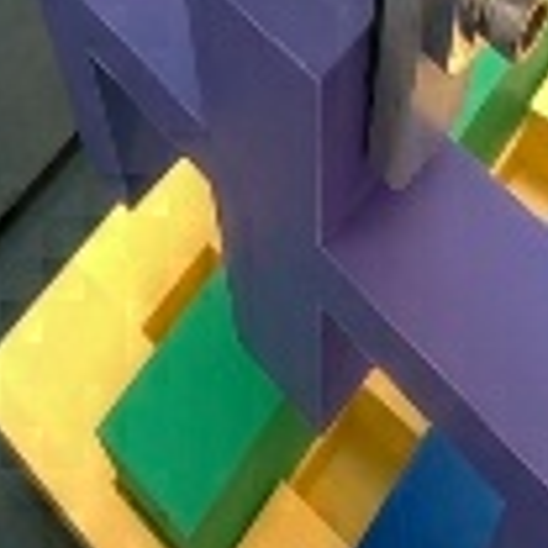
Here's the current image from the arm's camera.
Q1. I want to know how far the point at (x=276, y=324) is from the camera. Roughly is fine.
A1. 18 cm.

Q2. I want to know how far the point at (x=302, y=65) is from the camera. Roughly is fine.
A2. 12 cm.

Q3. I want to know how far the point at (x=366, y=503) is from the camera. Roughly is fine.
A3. 26 cm.

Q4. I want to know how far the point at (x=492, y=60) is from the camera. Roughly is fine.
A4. 27 cm.

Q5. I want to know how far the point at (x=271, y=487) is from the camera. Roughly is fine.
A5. 25 cm.

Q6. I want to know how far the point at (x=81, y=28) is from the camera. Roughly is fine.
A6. 18 cm.

